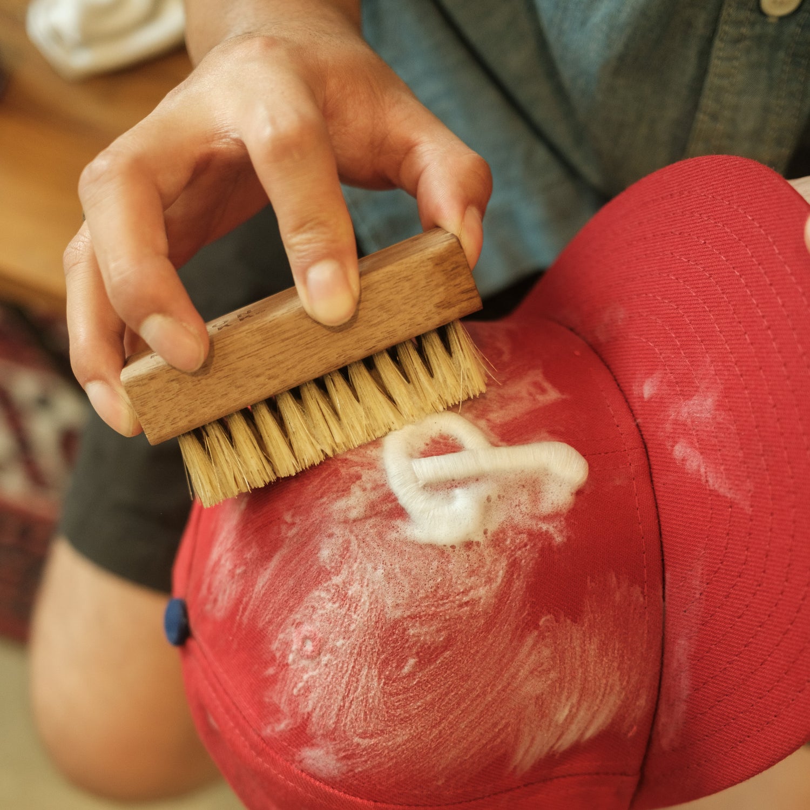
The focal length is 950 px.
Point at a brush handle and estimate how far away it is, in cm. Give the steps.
Position in the image: (301, 340)
Edges: (135, 411), (468, 267)
Size in pixels = sqrt((468 - 135)**2 + (411 - 267)**2) = 363 px
True size ~ 11.7 cm
Distance = focal length * true size / size in pixels = 950 * 11.7 / 363 = 30.6 cm
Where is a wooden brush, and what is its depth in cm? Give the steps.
Position in the image: (315, 372)
Edges: (153, 443), (480, 301)
Size in pixels = sqrt((480 - 153)**2 + (443 - 301)**2) = 357 px
True size ~ 11.7 cm
Distance = focal length * true size / size in pixels = 950 * 11.7 / 357 = 31.1 cm
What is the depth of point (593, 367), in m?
0.335
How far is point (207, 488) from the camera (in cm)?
31.7
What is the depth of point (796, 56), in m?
0.376
